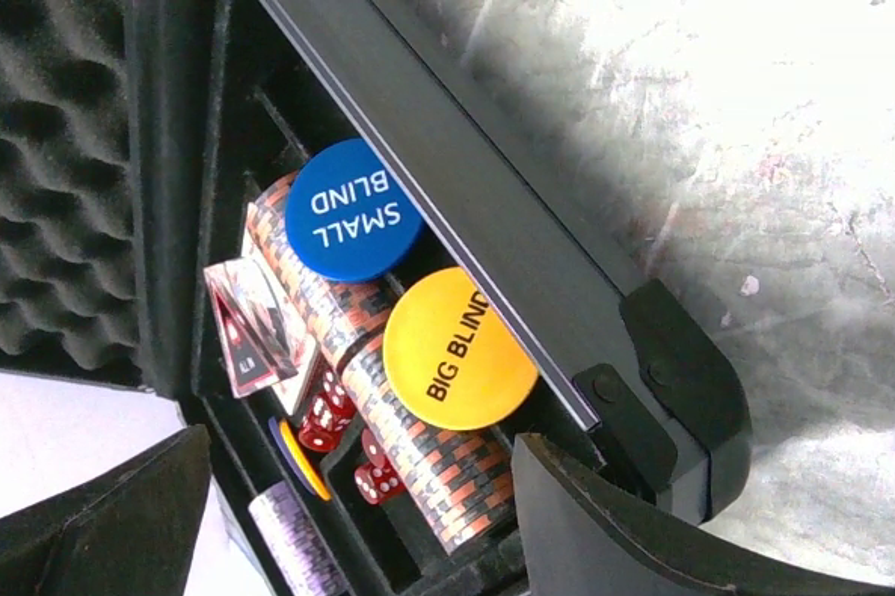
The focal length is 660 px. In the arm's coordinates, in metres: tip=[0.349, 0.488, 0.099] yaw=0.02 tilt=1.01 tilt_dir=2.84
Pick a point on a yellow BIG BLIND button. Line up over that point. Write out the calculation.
Yellow BIG BLIND button: pixel (459, 365)
Going straight down, the gripper lands at: (595, 339)
Offset right in the image ≈ -0.021 m
Offset up in the image ≈ -0.010 m
Image right, in the arm's axes = (cos(yaw), sin(yaw)) = (cos(0.02), sin(0.02)) = (1.000, 0.020)
Image up, in the arm's axes = (-sin(yaw), cos(yaw)) = (-0.020, 1.000)
Move = offset right × image right + offset up × image up = -0.021 × (1.000, 0.020) + (-0.010) × (-0.020, 1.000) = (-0.021, -0.010) m
New position = tip + move = (0.349, 0.488) + (-0.021, -0.010) = (0.328, 0.478) m
Length of the move = √((-0.021)² + (-0.010)²) = 0.023 m
Lined up already (within 0.02 m)? 0.023 ≥ 0.02, so no
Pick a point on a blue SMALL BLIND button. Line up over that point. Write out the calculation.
Blue SMALL BLIND button: pixel (352, 219)
Going straight down, the gripper lands at: (595, 339)
Offset right in the image ≈ -0.075 m
Offset up in the image ≈ 0.017 m
Image right, in the arm's axes = (cos(yaw), sin(yaw)) = (cos(0.02), sin(0.02)) = (1.000, 0.020)
Image up, in the arm's axes = (-sin(yaw), cos(yaw)) = (-0.020, 1.000)
Move = offset right × image right + offset up × image up = -0.075 × (1.000, 0.020) + 0.017 × (-0.020, 1.000) = (-0.075, 0.016) m
New position = tip + move = (0.349, 0.488) + (-0.075, 0.016) = (0.274, 0.504) m
Length of the move = √((-0.075)² + 0.016²) = 0.077 m
Lined up already (within 0.02 m)? 0.077 ≥ 0.02, so no
